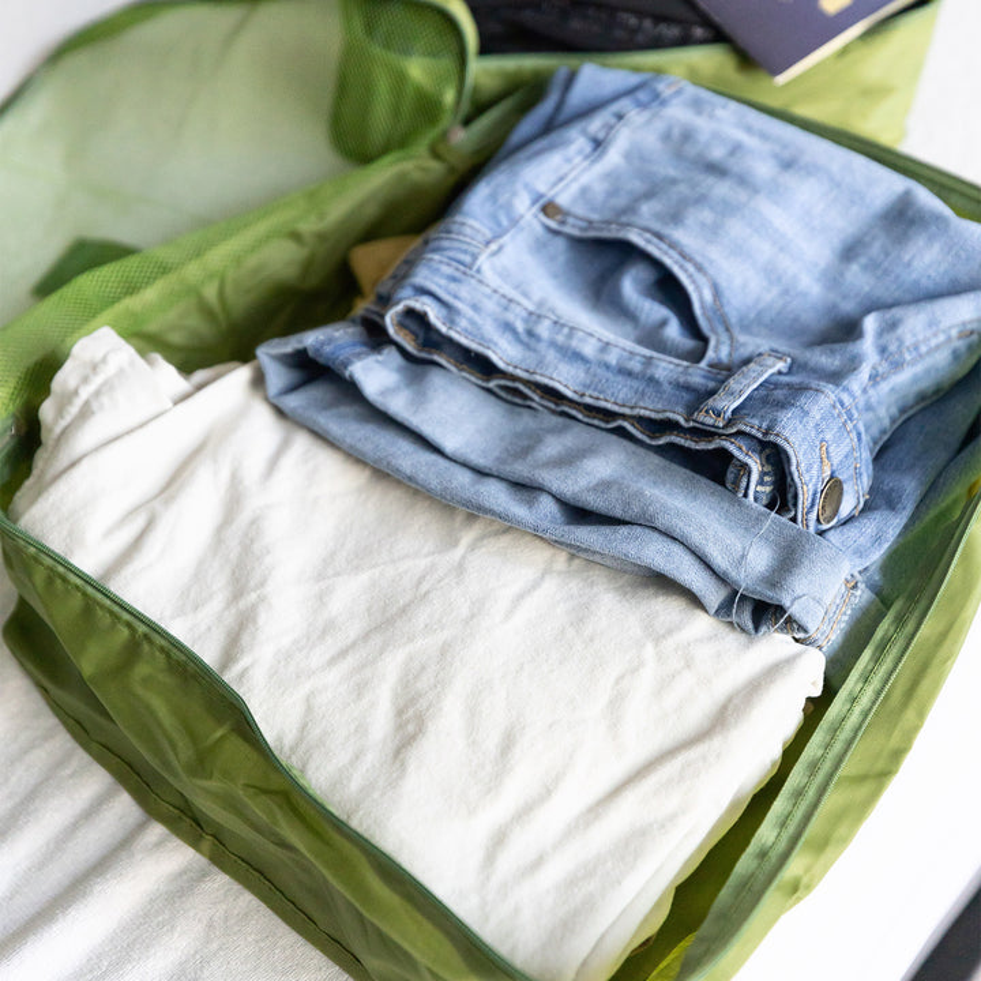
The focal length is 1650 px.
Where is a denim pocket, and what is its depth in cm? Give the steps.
Location: (638, 286)
Edges: (538, 213), (729, 353)
Size in the image = sqrt((729 - 538)^2 + (353 - 213)^2) = 237 px
True size ≈ 10.9 cm
Depth = focal length * true size / size in the image = 1650 * 10.9 / 237 = 75.9 cm
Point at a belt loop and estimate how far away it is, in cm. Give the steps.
Location: (741, 387)
Edges: (699, 421), (785, 354)
Size in the image = sqrt((785 - 699)^2 + (421 - 354)^2) = 109 px
True size ≈ 4.5 cm
Depth = focal length * true size / size in the image = 1650 * 4.5 / 109 = 68.1 cm
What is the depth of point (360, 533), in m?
0.694
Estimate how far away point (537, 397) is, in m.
0.732
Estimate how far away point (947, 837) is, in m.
0.676
